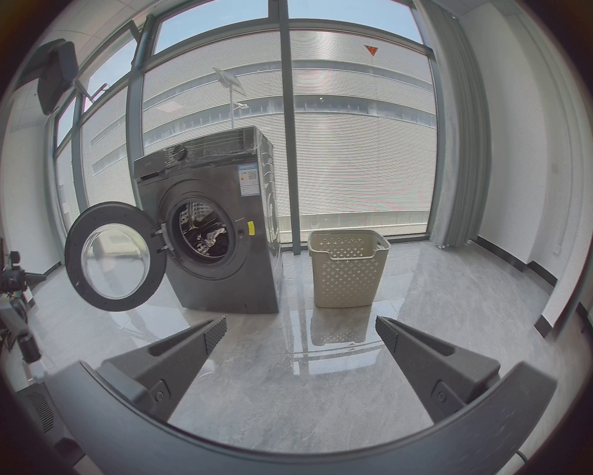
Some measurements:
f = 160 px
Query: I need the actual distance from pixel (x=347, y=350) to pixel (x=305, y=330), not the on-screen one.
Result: about 8.4 inches
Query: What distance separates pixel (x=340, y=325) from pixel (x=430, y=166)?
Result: about 65.3 inches
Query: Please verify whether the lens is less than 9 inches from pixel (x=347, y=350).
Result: no
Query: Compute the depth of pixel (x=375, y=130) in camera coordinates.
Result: about 42.8 inches
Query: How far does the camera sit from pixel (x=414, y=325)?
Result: about 24.0 inches
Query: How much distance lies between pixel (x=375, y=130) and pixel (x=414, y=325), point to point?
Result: about 54.6 inches
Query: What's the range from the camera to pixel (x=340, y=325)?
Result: about 27.0 inches
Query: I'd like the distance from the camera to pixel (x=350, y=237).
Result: about 34.7 inches
